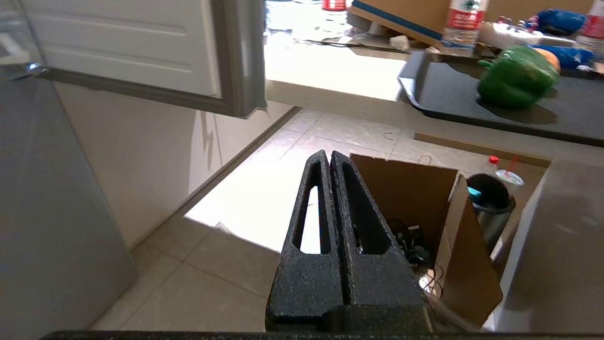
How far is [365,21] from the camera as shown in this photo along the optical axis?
2.327 ft

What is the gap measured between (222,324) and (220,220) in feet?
1.449

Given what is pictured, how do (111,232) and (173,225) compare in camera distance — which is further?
(173,225)

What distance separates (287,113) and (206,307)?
1.354m

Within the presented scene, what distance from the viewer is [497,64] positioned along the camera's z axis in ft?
1.380

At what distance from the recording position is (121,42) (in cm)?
44.1

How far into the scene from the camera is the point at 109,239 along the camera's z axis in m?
0.886

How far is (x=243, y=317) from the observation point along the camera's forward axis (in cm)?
92.6

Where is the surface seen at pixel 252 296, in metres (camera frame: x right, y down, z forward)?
(-0.166, 0.407, 0.984)

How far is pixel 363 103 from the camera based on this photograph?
444mm

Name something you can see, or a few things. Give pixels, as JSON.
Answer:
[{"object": "bin", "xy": [491, 208]}]

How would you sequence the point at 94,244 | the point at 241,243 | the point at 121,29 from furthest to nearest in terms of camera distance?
1. the point at 241,243
2. the point at 94,244
3. the point at 121,29

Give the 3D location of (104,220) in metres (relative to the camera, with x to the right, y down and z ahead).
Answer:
(-0.565, 0.143, 0.859)

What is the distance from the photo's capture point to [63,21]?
1.490 ft

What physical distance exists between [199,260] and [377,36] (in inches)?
36.54

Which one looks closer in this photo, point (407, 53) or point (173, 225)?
point (407, 53)

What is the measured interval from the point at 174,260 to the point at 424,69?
1019 mm

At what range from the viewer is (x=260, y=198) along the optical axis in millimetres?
1359
